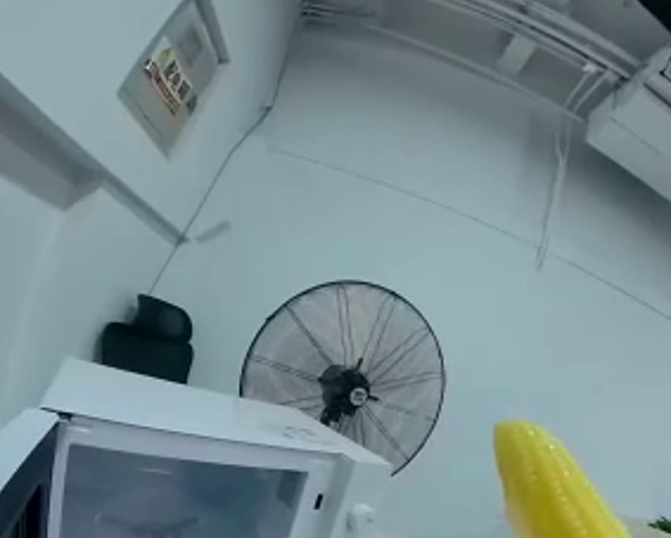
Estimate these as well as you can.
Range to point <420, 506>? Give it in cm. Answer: 154 centimetres
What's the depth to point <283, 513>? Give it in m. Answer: 0.42 metres
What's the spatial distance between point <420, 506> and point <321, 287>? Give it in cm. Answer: 131 centimetres
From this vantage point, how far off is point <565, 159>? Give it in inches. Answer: 80 inches
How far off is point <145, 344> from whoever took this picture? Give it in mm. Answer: 1418 millimetres
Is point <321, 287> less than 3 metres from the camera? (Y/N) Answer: Y
